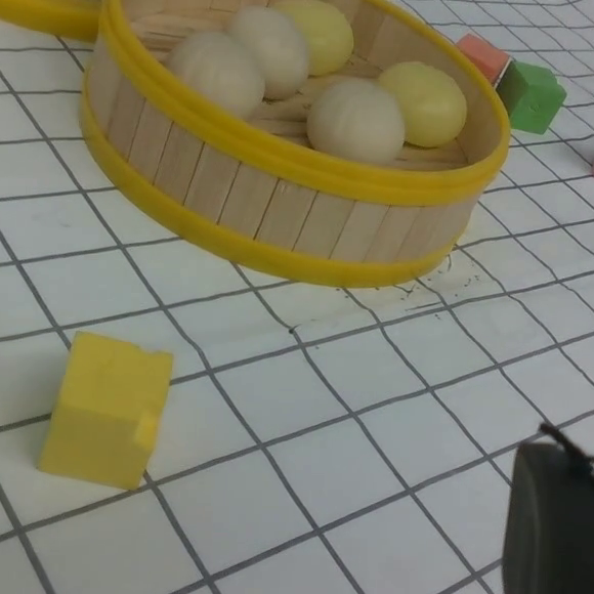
Which is the smaller physical object here, the yellow cube at (101, 438) or the steamer basket at (320, 218)? Answer: The yellow cube.
The yellow cube at (101, 438) is fixed. To meet it, should the green cube at (528, 90) go farther from the camera or closer to the camera? Reply with one of those two words. Answer: Closer.
From the green cube at (528, 90), which vertical direction in the image leads to the steamer basket at (320, 218)? Say up or down. Answer: Down.
